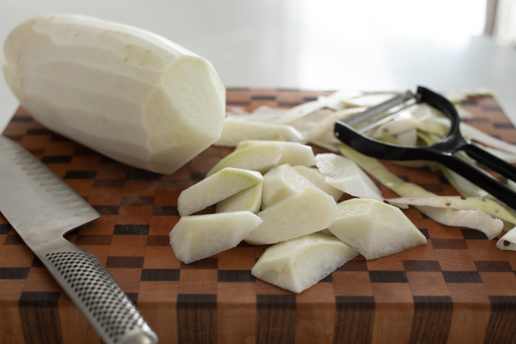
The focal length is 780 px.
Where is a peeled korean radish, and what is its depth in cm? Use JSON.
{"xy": [302, 261], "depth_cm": 45.2}
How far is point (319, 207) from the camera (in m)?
0.468
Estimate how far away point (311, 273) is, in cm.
45.3
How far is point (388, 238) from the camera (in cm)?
47.6
